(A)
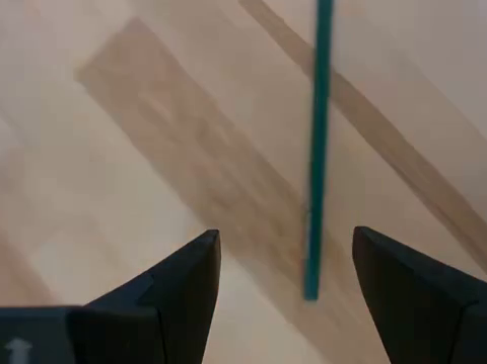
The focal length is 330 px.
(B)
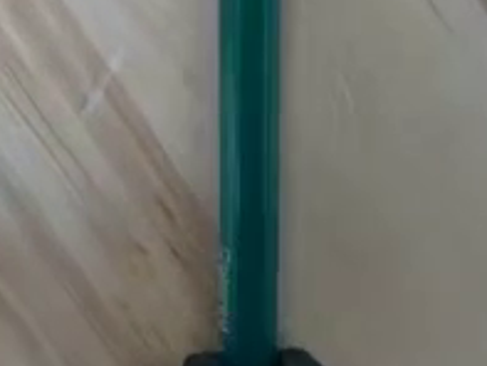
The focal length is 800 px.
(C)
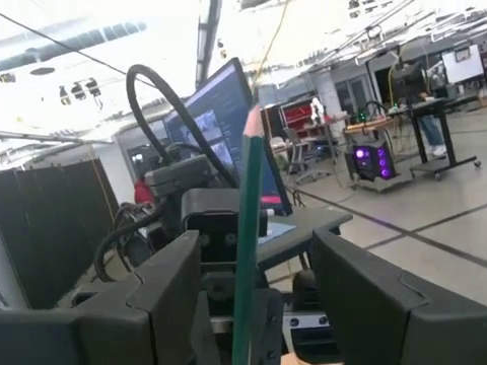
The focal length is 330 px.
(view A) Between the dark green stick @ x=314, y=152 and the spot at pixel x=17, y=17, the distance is 180 mm.
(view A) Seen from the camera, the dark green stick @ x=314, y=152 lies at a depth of 166 mm.
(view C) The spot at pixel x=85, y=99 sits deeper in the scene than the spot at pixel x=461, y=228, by 1649 mm.
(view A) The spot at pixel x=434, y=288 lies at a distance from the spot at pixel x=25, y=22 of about 229 mm.
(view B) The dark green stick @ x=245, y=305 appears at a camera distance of 93 mm.
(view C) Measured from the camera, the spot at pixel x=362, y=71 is 5217 mm away.
